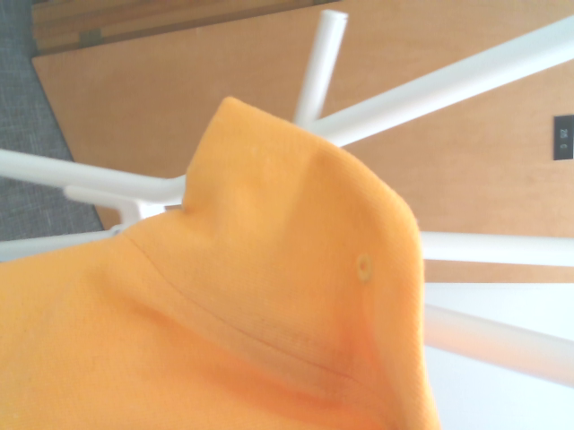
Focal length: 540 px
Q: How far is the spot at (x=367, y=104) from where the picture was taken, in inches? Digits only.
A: 11.3
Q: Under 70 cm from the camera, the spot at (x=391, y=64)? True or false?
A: false
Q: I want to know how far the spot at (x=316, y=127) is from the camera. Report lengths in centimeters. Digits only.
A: 30.3
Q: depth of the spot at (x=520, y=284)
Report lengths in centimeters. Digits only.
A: 169.9
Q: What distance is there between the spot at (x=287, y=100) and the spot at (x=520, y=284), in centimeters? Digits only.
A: 91.5
